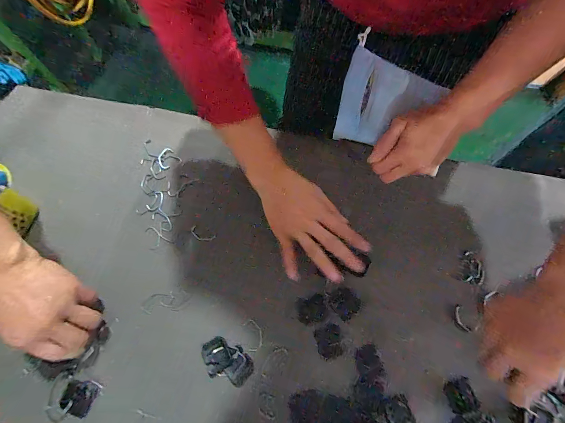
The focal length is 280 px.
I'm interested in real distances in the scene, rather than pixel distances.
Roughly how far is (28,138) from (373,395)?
646 millimetres

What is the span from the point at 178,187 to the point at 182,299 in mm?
158

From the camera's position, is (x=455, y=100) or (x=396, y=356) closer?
(x=455, y=100)

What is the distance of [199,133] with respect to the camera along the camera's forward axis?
43.6cm

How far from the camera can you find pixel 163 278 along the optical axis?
0.380 m

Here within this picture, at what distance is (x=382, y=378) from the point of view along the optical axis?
1.136 feet

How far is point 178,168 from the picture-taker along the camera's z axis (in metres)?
0.430

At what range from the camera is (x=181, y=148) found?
439 millimetres

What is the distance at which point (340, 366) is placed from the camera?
349 mm

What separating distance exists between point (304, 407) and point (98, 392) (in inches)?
9.49

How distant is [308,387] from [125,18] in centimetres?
161.0

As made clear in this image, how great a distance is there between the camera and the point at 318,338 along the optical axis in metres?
0.359

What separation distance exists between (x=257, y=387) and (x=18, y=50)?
1.302 meters

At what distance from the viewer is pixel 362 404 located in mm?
337

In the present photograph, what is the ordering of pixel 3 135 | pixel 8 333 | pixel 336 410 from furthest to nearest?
pixel 3 135 → pixel 336 410 → pixel 8 333

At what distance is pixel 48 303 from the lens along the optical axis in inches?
11.78

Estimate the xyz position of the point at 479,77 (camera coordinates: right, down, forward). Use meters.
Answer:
(0.217, -0.149, 0.302)

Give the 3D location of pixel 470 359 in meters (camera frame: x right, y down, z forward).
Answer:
(0.235, 0.184, 0.356)

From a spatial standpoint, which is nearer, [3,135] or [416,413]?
[416,413]

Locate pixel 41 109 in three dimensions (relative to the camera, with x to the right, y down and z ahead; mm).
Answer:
(-432, -185, 510)

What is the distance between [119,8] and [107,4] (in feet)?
0.187

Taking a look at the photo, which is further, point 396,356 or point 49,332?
point 396,356

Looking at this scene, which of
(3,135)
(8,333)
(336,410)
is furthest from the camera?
(3,135)
